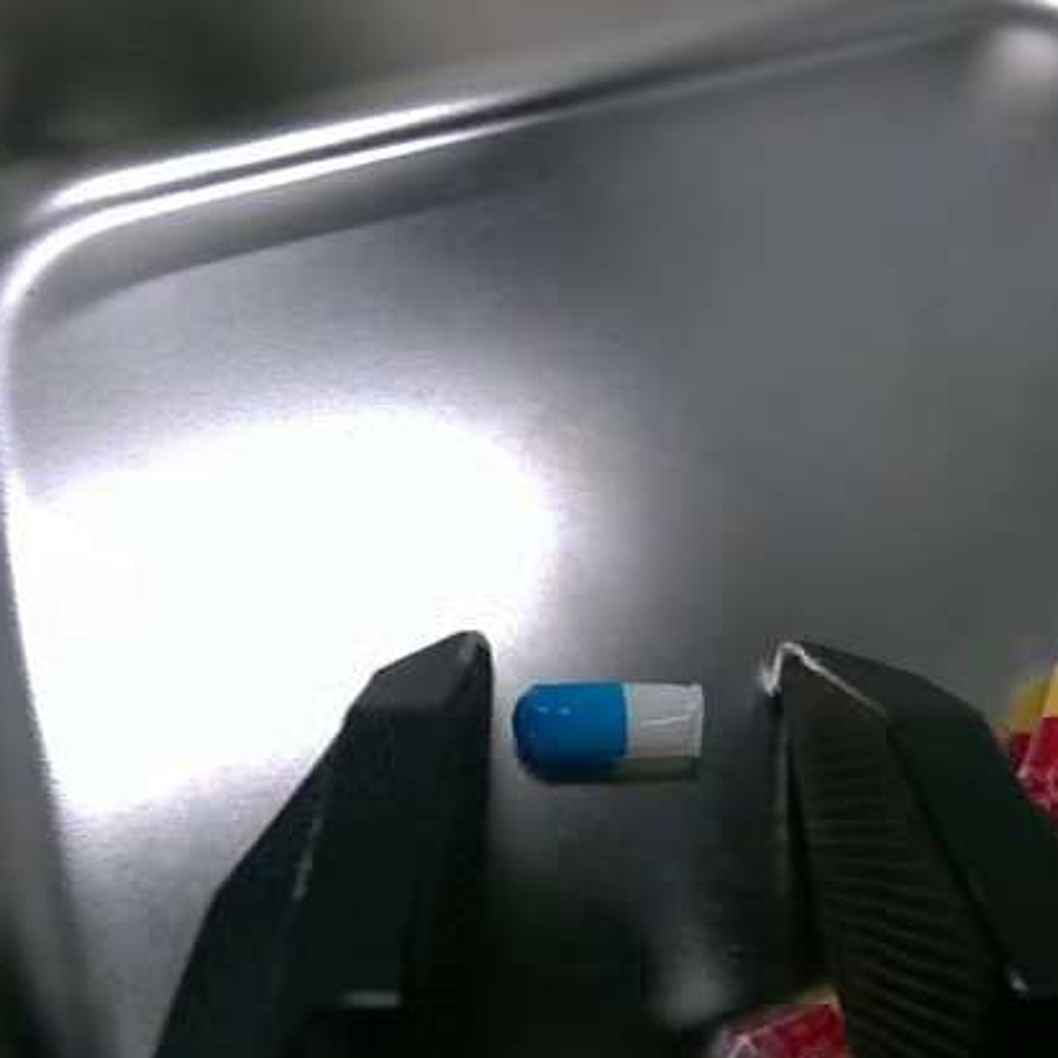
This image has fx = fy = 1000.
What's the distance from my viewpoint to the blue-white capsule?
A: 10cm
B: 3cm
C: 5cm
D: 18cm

A

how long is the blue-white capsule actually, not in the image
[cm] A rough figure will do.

2cm

